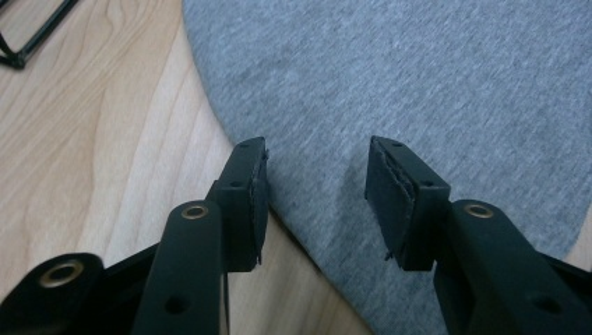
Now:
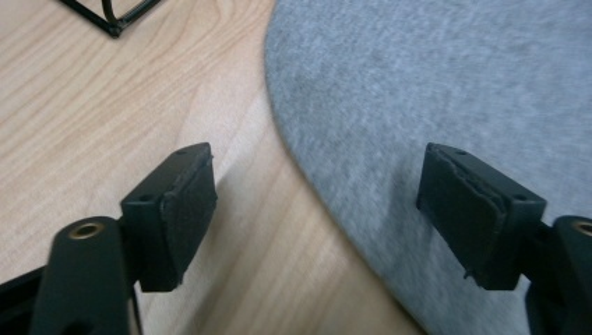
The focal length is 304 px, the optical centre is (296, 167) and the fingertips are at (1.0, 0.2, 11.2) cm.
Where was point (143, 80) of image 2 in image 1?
[53, 99]
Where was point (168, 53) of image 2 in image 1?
[72, 70]
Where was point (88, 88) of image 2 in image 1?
[5, 119]
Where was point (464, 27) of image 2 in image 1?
out of view
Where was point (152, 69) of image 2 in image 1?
[60, 87]
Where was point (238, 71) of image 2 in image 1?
[138, 69]
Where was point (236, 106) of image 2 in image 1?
[142, 99]
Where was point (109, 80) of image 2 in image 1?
[23, 107]
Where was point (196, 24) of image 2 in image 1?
[92, 38]
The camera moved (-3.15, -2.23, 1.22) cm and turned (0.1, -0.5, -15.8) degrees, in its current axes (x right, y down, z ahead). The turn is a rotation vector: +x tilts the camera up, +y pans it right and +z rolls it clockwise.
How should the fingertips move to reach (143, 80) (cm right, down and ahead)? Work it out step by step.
Same point in image 1: (53, 99)
Lens distortion: small
Without the rotation = (53, 99) rotated by (-0.1, 0.5, 15.8) degrees = (85, 37)
Disparity in x = 85 - 143 = -58 px
Pixels from centre = 85 - 296 = -211 px
Depth = (focal length * move right - pixels from centre * move ahead) / disparity = (304 * (-3.15) - (-211) * 1.22) / (-58) = (-957.6 - (-257.42)) / (-58) = -700.18 / (-58) = 12.1 cm
Right of the camera = (x - centre x) * depth / focal length = (143 - 296) * 12.1 / 304 = -6.1 cm
Down from the camera = (y - centre y) * depth / focal length = (80 - 167) * 12.1 / 304 = -3.5 cm
From the fingertips = (right, down, depth) - fingertips = (-6.1, -3.5, 12.1) - (1.0, 0.2, 11.2) = (-7.1, -3.7, 0.9) cm
If I closed now, would that point be between the fingertips? no
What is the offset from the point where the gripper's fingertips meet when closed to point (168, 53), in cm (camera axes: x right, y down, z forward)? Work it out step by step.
Same point in image 1: (72, 70)
Lens distortion: small
Without the rotation = (72, 70) rotated by (-0.1, 0.5, 15.8) degrees = (111, 15)
Disparity in x = 111 - 168 = -57 px
Pixels from centre = 111 - 296 = -185 px
Depth = (focal length * move right - pixels from centre * move ahead) / disparity = (304 * (-3.15) - (-185) * 1.22) / (-57) = (-957.6 - (-225.7)) / (-57) = -731.9 / (-57) = 12.8 cm
Right of the camera = (x - centre x) * depth / focal length = (168 - 296) * 12.8 / 304 = -5.4 cm
Down from the camera = (y - centre y) * depth / focal length = (53 - 167) * 12.8 / 304 = -4.8 cm
From the fingertips = (right, down, depth) - fingertips = (-5.4, -4.8, 12.8) - (1.0, 0.2, 11.2) = (-6.4, -5.0, 1.6) cm
If I closed now, would that point be between the fingertips? no
